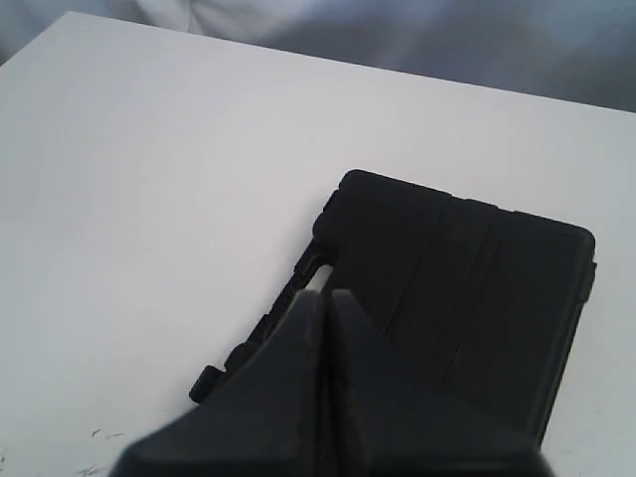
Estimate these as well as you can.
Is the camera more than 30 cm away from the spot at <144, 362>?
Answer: yes
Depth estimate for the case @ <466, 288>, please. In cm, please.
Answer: The camera is 36.0 cm from the case @ <466, 288>.
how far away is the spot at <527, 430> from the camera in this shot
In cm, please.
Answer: 30.3 cm from the camera.
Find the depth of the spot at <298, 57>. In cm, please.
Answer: It's about 66.0 cm away.
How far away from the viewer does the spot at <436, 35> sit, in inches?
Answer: That's 26.7 in.
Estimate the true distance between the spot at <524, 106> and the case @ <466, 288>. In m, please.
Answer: Somewhere around 0.262 m.
